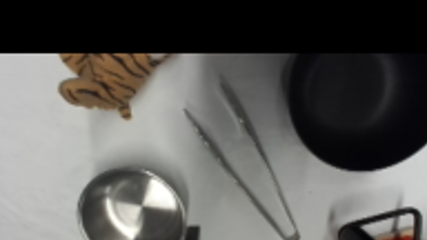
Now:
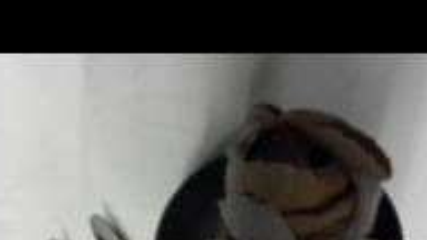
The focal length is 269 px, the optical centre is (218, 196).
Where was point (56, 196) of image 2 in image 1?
[181, 74]
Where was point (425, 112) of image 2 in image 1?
out of view
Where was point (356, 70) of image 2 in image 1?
out of view
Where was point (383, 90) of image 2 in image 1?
out of view
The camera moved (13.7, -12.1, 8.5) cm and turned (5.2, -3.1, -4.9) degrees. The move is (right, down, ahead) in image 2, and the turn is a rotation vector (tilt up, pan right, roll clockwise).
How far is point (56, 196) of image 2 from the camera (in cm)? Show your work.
In image 1: (181, 74)
Lens distortion: small
Corrected for the turn = (181, 74) rotated by (-5.2, 3.1, 4.9) degrees = (206, 101)
Disparity in x = 206 − 56 = 150 px
Pixels from centre = 206 − 218 = -12 px
Depth = (focal length × move right − pixels from centre × move ahead) ÷ disparity = (269 × 13.7 − (-12) × 8.5) ÷ 150 = (3685.3 − (-102)) ÷ 150 = 3787.3 ÷ 150 = 25.2 cm
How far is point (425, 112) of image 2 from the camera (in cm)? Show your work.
In image 1: out of view, so can't triangulate
Estimated depth ≈ 21.9 cm
